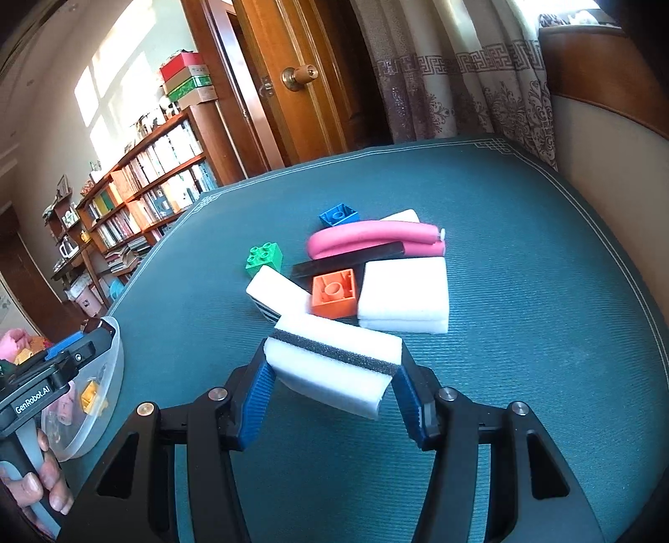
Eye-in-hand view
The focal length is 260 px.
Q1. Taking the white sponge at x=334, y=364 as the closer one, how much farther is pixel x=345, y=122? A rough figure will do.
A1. Approximately 630 mm

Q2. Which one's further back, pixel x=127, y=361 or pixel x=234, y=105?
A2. Pixel x=234, y=105

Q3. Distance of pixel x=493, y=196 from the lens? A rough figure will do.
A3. Approximately 249 mm

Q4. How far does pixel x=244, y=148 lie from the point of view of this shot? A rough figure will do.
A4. Approximately 1220 mm

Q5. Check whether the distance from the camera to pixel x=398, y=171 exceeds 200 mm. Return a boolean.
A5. True

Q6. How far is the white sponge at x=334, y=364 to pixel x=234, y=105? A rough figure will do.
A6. Approximately 1433 mm

